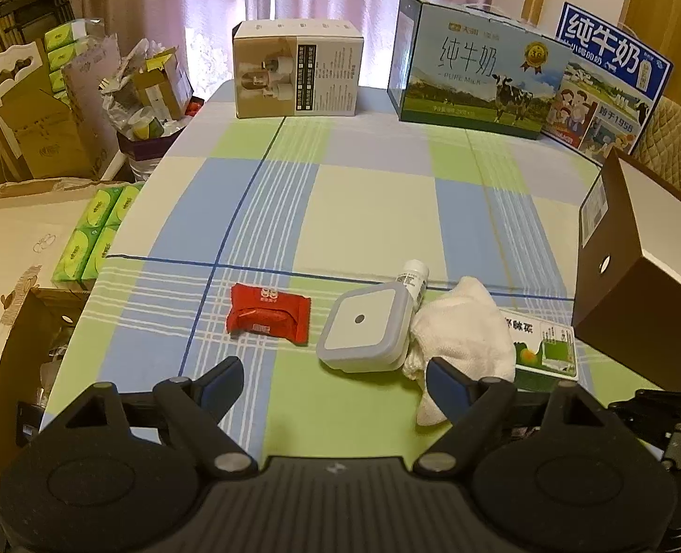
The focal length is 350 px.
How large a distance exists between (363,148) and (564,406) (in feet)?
1.410

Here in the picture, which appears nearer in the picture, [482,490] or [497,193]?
[482,490]

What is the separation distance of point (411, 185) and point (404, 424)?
281mm

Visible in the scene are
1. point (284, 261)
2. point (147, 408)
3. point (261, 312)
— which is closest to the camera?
point (147, 408)

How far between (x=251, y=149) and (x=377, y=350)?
0.333 meters

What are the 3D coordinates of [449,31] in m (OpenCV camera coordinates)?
(0.154, -0.345, 0.386)

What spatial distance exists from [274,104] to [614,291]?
489 mm

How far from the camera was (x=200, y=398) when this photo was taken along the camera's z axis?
0.100 meters

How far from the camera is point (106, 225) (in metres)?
0.571

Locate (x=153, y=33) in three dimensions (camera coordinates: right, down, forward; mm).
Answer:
(-803, -1056, 1079)

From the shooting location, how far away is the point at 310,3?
106.6cm

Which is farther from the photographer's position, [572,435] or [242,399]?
[242,399]

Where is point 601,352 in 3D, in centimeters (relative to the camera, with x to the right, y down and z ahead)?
(26.9, 7.8, 28.0)

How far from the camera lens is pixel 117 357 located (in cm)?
24.2

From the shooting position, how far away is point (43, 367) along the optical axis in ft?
1.440

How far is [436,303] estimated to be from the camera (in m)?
0.237

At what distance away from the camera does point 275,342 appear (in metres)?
0.269

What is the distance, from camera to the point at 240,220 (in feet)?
1.143

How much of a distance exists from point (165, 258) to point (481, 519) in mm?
335

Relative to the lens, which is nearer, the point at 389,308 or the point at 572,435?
the point at 572,435

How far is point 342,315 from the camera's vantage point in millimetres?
258

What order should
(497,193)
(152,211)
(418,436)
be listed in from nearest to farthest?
1. (418,436)
2. (152,211)
3. (497,193)

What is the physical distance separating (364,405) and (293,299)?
3.96 inches
